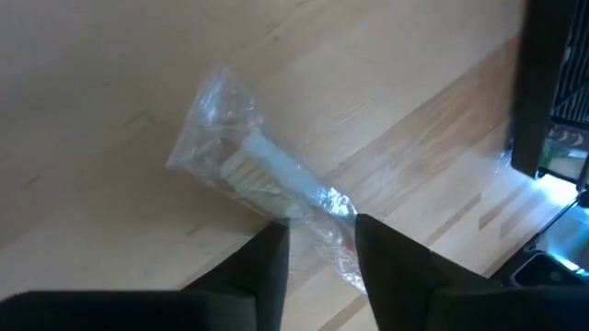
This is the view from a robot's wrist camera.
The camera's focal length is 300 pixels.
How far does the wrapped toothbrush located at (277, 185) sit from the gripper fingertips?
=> Approximately 1.0 in.
